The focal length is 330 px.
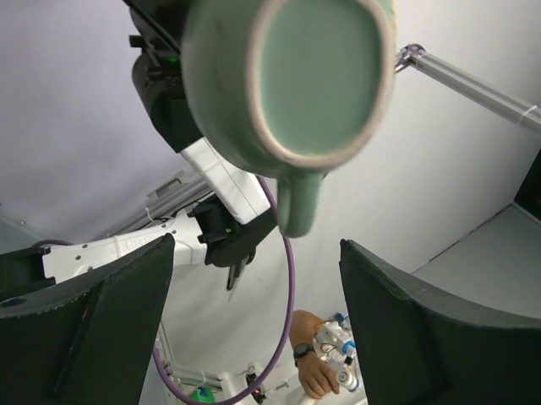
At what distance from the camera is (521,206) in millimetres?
2335

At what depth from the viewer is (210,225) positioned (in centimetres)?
48.2

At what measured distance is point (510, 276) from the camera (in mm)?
2114

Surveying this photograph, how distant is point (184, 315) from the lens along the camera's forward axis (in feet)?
4.303

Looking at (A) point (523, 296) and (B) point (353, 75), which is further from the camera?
(A) point (523, 296)

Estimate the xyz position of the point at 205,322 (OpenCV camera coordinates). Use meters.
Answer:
(-0.274, 0.511, 1.425)

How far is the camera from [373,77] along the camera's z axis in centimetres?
9.1

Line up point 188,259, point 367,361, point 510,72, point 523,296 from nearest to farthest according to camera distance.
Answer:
point 367,361 < point 188,259 < point 510,72 < point 523,296

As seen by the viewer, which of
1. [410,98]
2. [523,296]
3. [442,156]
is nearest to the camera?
[410,98]

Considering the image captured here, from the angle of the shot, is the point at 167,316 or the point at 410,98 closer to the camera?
the point at 410,98

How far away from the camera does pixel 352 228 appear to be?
153.6 centimetres

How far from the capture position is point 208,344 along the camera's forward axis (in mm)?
1559

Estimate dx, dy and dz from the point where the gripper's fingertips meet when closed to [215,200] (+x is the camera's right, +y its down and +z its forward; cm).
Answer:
(-7.5, -2.4, 34.7)

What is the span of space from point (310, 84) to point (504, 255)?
8.665ft

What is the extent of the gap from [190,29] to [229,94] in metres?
0.042

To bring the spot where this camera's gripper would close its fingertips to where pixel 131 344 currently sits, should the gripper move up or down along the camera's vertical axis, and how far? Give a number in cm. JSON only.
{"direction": "down", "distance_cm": 2.7}

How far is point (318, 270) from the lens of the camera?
5.418ft

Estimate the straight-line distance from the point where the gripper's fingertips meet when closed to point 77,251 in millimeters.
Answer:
355

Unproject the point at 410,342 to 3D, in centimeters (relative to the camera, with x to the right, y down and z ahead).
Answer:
(3.2, 3.1, 7.4)

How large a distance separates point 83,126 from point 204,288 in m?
0.817

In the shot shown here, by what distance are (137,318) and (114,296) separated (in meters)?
0.019

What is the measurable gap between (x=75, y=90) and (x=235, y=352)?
1585 millimetres

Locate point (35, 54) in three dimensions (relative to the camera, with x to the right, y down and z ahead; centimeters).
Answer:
(-34.9, -22.4, 48.7)

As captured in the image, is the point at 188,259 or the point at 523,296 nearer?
the point at 188,259

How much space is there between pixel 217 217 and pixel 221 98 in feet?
1.293

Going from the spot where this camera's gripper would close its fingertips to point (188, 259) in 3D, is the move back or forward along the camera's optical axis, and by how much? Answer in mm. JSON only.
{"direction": "forward", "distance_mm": 313}

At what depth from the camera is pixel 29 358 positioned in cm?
6.1
